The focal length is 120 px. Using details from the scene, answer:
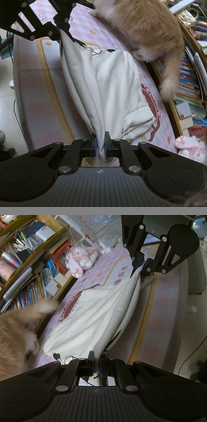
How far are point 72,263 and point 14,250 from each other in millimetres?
383

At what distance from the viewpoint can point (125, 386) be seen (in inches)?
2.32

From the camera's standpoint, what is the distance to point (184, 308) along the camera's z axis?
17.3 centimetres

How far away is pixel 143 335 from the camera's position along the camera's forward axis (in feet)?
0.647

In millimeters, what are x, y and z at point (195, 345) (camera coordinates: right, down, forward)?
(701, 189, 688)

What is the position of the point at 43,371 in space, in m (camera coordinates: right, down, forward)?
(-0.043, 0.038, 0.071)

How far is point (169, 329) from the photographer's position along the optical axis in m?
0.171

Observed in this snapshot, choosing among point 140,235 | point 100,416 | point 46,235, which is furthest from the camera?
point 46,235

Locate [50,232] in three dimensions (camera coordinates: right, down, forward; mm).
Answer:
(-316, -538, 540)

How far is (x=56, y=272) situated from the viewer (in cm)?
68.0

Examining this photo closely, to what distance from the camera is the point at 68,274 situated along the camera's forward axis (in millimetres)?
690

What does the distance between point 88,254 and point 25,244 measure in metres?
0.378

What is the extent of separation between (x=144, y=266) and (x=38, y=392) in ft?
0.663

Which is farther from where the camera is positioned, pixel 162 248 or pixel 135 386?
pixel 162 248

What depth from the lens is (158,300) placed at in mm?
215

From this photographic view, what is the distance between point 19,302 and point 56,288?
0.802 feet

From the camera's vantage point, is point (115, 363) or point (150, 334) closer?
point (115, 363)

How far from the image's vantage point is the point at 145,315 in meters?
0.218

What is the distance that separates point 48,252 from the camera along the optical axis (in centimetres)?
63.9

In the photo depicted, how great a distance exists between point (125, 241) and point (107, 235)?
62.4cm

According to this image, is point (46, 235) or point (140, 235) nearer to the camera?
point (140, 235)

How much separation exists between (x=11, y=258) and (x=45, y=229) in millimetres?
274

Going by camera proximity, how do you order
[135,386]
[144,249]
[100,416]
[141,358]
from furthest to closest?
[144,249], [141,358], [135,386], [100,416]
